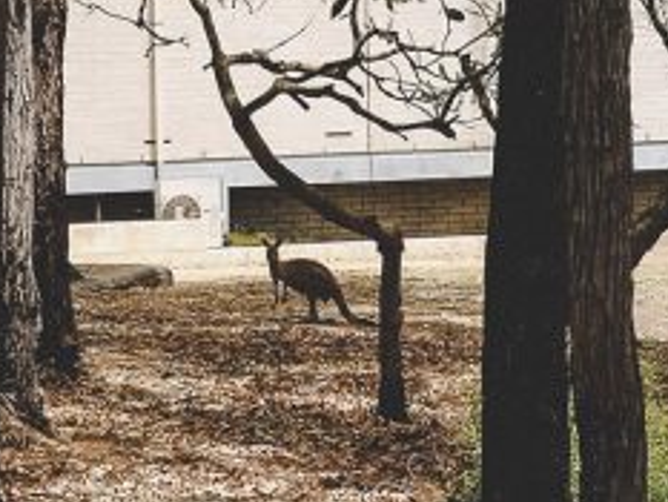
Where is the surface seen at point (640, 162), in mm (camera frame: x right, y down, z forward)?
(3845, -1115, 30289)

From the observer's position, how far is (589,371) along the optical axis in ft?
24.9

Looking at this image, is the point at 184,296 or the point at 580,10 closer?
the point at 580,10

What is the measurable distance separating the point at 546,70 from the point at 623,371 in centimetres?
105

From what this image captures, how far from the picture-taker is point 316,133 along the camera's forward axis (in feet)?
96.4

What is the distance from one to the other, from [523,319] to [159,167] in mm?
20872

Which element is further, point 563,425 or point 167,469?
point 167,469

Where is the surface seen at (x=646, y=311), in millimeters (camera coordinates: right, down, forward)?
(2669, 516, 20641)

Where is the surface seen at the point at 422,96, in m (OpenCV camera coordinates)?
(0.44, -0.77, 12.01)

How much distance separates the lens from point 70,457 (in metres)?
11.9

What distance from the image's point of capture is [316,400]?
13998 millimetres

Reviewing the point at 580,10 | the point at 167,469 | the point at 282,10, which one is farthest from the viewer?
the point at 282,10

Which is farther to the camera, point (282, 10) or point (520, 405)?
point (282, 10)

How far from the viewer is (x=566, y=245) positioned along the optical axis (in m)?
7.77

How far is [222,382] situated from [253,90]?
1525cm

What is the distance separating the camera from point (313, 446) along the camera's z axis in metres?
12.7

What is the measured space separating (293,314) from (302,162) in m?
10.9

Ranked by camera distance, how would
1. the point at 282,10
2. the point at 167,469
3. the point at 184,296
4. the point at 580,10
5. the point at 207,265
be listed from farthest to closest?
1. the point at 282,10
2. the point at 207,265
3. the point at 184,296
4. the point at 167,469
5. the point at 580,10

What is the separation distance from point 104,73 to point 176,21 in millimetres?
1045

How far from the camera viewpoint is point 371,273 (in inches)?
923

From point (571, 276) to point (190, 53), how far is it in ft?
70.9

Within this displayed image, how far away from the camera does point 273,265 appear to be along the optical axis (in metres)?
17.9

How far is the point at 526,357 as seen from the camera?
8.10m
